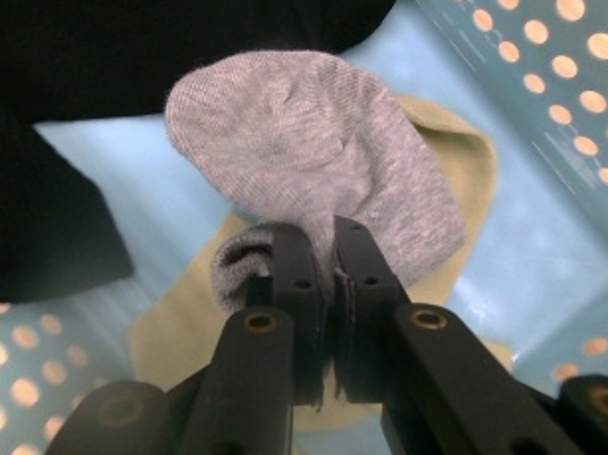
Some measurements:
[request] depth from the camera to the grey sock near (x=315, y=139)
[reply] 5 inches.
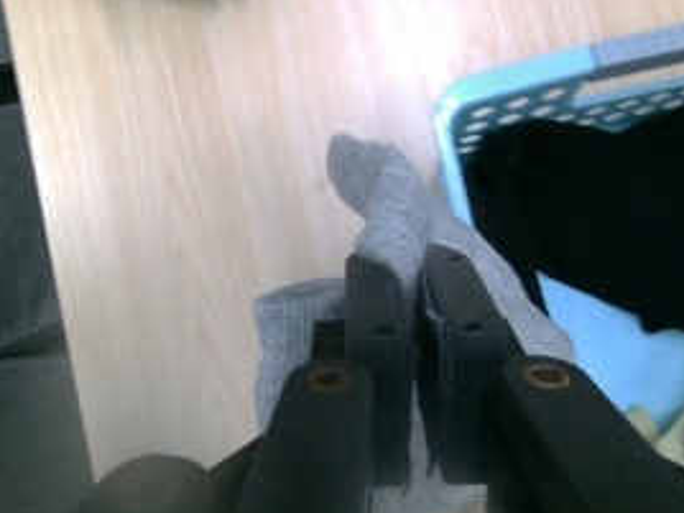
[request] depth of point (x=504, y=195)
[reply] 10 inches.
